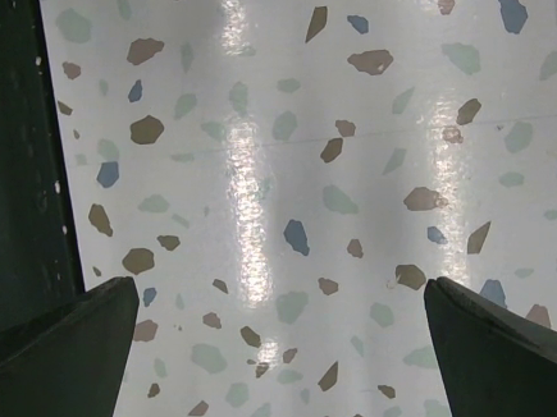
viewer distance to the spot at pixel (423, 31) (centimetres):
23.9
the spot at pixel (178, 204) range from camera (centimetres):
26.8
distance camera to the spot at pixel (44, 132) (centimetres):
27.4
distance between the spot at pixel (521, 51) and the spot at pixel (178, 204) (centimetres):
18.3
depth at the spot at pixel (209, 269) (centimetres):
27.0
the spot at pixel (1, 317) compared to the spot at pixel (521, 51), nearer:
spot at pixel (521, 51)
